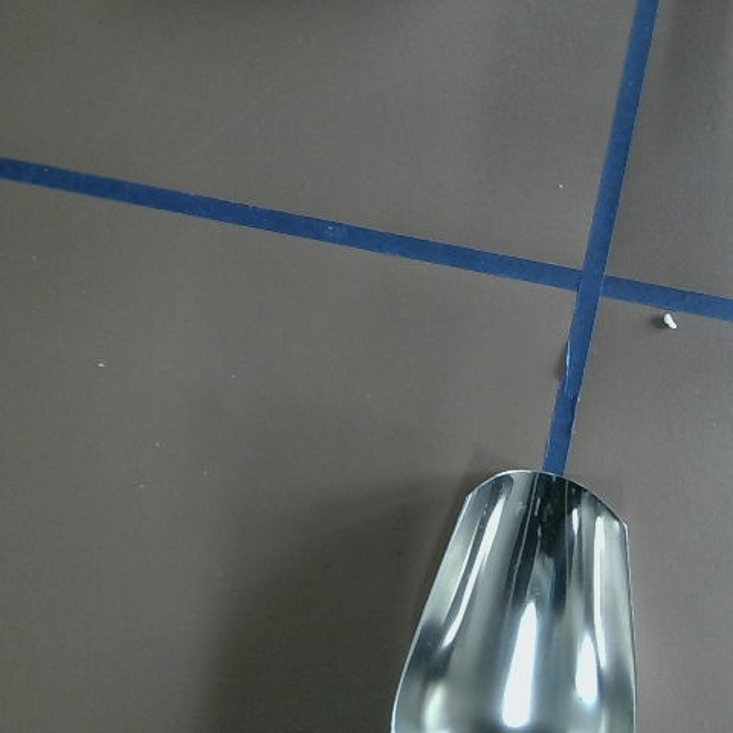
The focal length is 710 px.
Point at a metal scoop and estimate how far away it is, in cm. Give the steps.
Location: (524, 640)
Edge pixels: (428, 601), (629, 601)
Apparent size = 629 - 428 = 201 px
Physical size ≈ 8.7 cm
Depth = focal length * physical size / apparent size = 710 * 8.7 / 201 = 30.7 cm
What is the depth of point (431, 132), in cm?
32.8
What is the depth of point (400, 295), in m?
0.325
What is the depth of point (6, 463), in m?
0.324
